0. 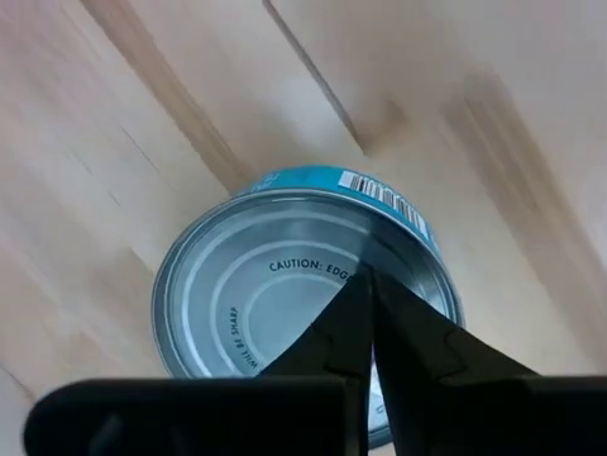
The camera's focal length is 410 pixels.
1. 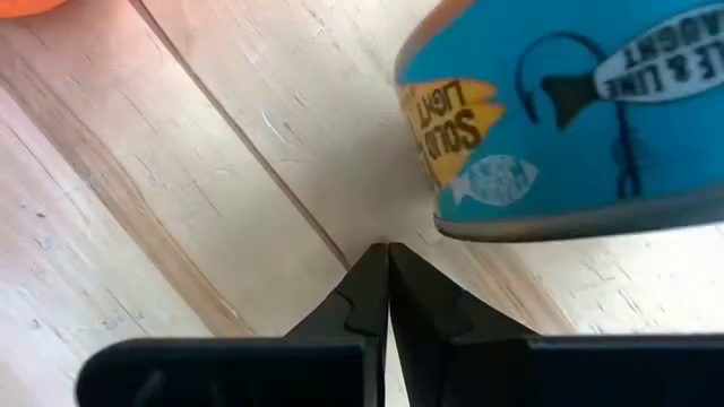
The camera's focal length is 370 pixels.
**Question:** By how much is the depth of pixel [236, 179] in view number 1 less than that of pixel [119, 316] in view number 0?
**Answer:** 0.041m

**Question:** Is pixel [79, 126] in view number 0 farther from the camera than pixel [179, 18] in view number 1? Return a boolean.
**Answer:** True

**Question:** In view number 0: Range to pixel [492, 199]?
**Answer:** 0.113m

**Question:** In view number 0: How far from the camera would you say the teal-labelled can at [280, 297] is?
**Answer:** 0.116m

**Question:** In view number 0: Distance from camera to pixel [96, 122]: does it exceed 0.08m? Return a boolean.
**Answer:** True

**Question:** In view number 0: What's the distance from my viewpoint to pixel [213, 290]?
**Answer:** 0.117m

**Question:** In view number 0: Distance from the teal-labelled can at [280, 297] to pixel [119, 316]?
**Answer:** 0.067m

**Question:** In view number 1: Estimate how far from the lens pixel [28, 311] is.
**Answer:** 0.107m

